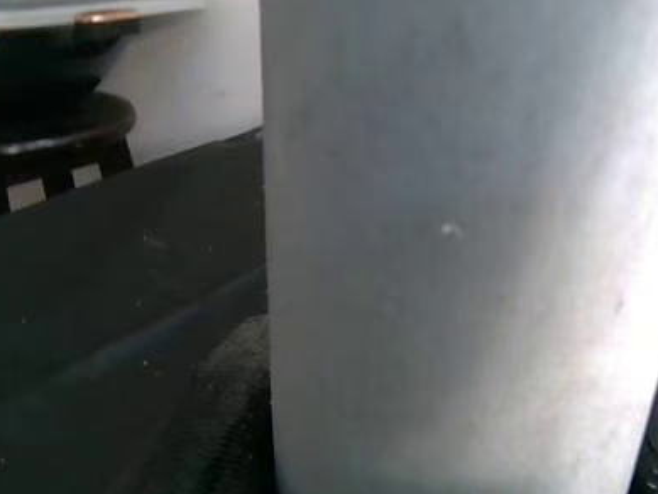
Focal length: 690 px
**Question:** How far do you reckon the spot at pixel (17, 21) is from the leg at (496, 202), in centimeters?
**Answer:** 61.7 cm

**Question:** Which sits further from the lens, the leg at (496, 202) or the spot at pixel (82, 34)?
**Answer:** The spot at pixel (82, 34)

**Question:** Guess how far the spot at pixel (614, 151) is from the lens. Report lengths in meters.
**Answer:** 0.050 m

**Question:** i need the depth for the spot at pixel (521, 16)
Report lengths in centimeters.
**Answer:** 4.7 cm

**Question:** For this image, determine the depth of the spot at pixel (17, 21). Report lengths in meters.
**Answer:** 0.576 m

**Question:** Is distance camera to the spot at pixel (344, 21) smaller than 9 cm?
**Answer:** Yes

